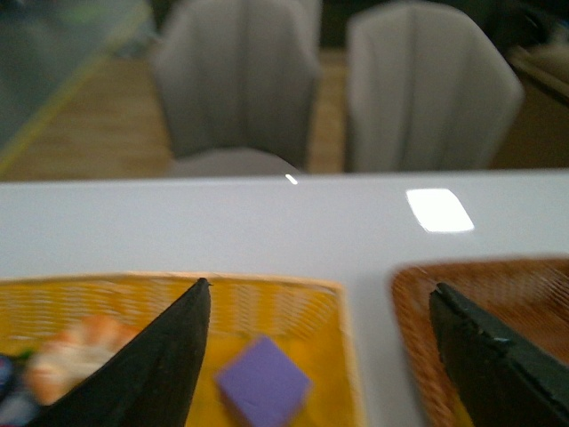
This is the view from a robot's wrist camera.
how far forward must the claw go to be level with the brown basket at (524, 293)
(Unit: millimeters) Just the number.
236

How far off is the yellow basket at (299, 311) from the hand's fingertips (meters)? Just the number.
0.274

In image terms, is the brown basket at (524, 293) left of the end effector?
nope

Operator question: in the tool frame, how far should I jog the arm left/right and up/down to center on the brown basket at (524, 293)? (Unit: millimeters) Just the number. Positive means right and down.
(274, 213)

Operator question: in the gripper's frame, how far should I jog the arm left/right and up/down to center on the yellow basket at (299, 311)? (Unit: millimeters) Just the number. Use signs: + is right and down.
(7, 197)

